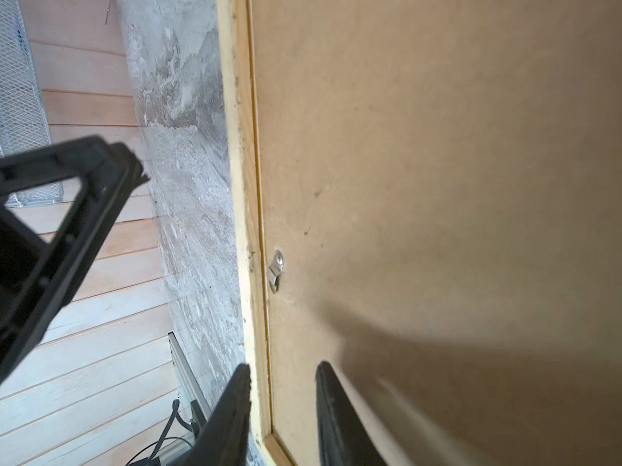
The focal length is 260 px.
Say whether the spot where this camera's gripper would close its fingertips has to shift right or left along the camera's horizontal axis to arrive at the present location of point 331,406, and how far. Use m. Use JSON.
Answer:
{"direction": "right", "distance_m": 0.017}

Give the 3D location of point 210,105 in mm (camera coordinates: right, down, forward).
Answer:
(-74, -87, 180)

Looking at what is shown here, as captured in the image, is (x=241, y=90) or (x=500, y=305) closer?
(x=500, y=305)

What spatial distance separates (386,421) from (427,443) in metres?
0.013

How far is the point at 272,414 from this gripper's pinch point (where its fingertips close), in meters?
0.089

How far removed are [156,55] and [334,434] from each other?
35.6 centimetres

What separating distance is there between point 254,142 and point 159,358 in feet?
2.267

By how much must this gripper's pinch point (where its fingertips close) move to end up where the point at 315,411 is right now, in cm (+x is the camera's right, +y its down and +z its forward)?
(1.3, 2.8, 2.8)

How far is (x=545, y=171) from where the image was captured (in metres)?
0.049

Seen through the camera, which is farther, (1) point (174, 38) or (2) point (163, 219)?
(2) point (163, 219)

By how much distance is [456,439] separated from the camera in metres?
0.076

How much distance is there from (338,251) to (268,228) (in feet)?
0.152

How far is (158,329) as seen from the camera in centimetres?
60.4

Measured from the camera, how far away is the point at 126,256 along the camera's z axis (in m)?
0.538

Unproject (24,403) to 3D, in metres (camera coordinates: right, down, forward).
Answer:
(-0.564, 0.316, 0.457)

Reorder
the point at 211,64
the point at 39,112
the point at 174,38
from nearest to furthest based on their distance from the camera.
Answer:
the point at 211,64 < the point at 174,38 < the point at 39,112

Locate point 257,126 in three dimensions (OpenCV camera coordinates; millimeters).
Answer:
(-25, -45, 115)

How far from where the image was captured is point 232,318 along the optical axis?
223 mm

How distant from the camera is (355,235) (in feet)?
0.279

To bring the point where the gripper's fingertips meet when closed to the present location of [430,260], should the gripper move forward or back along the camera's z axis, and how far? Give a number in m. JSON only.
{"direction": "back", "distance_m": 0.025}

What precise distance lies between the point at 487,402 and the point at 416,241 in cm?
3.9

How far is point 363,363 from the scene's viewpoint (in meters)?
0.095

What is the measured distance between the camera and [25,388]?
17.94 inches

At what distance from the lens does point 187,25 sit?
0.186 metres

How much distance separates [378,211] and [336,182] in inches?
0.66

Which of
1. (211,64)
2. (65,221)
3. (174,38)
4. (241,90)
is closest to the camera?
(65,221)
